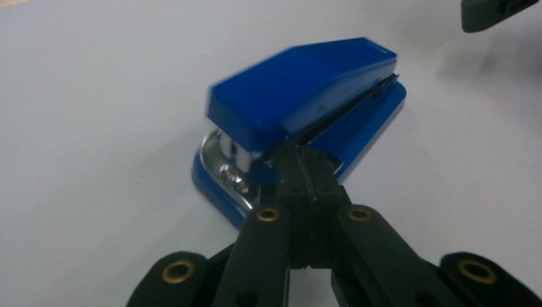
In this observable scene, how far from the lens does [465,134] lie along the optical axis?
168mm

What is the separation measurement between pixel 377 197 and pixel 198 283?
0.10 m

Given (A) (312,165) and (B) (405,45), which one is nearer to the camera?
(A) (312,165)

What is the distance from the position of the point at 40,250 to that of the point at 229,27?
18.7 cm

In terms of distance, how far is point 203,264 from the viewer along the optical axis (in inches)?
2.36

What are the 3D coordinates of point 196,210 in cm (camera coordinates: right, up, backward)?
(-3.3, -2.5, -12.3)

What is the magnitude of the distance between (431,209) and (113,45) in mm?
223

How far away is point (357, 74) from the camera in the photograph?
101mm

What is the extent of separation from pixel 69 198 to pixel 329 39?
203mm

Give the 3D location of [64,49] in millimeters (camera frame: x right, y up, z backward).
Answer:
(-139, 70, -185)

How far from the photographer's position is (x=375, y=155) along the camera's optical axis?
15.2 cm

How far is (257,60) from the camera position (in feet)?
0.64

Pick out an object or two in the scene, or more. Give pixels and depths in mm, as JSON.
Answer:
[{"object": "stapler", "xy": [307, 96], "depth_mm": 88}]

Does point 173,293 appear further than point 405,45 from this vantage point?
No

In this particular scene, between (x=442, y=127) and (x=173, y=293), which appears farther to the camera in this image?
(x=442, y=127)

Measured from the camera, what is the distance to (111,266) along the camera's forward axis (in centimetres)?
10.6

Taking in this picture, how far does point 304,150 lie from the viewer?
0.10m

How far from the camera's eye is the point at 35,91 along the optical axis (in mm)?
159
